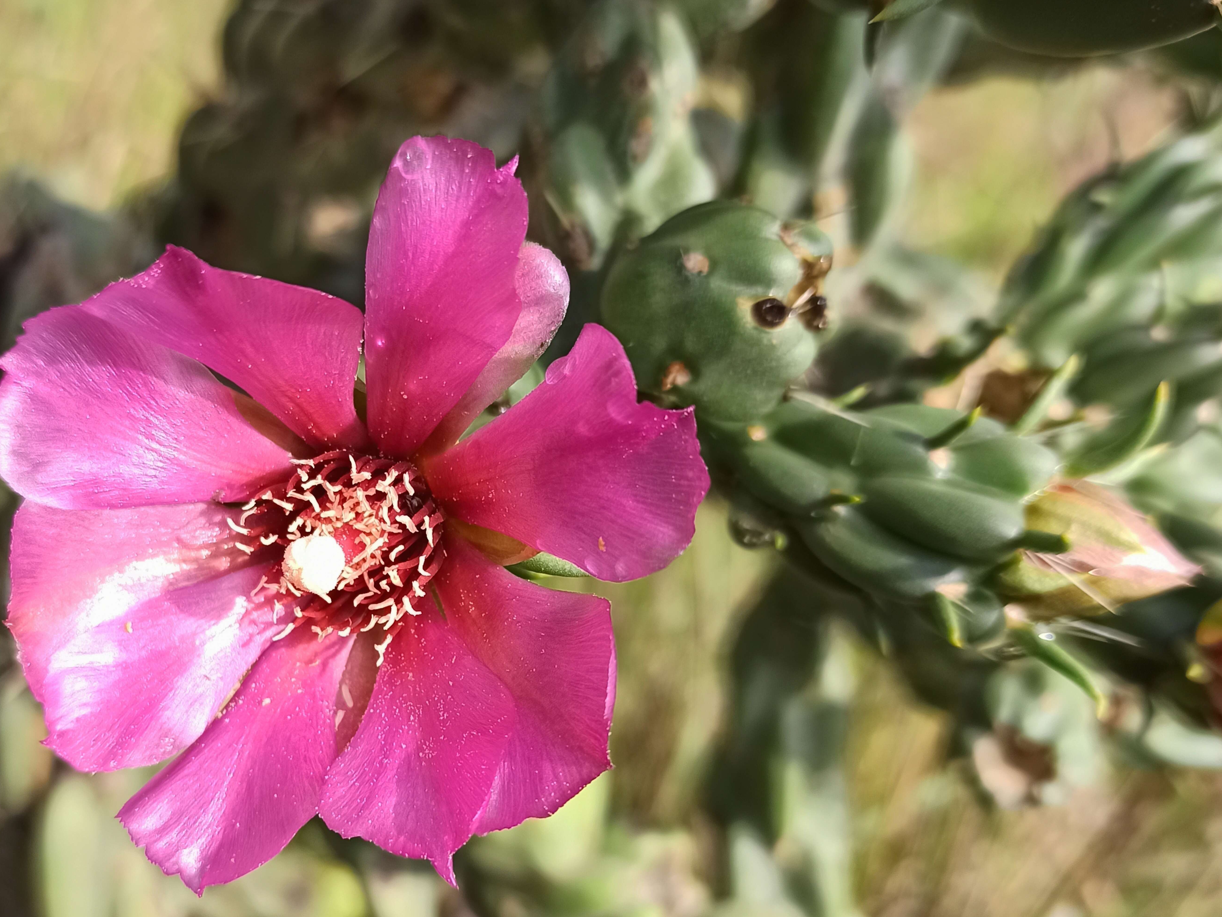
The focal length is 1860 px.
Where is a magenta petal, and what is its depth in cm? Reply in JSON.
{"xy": [437, 284], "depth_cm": 16.4}
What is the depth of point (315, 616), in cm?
18.6
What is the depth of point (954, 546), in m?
0.177
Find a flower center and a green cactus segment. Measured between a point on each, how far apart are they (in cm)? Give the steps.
Flower center: pixel (345, 542), depth ≈ 18.2 cm
Green cactus segment: pixel (889, 490), depth ≈ 17.9 cm
Gap across the image ≈ 5.3 cm
Depth gap = 18.2 − 17.9 = 0.3 cm
Straight-line distance = √(gap across the image² + depth gap²) = √(5.3² + 0.3²) = 5.3 cm
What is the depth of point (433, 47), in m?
0.257
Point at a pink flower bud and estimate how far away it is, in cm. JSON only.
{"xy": [1091, 556], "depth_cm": 17.5}
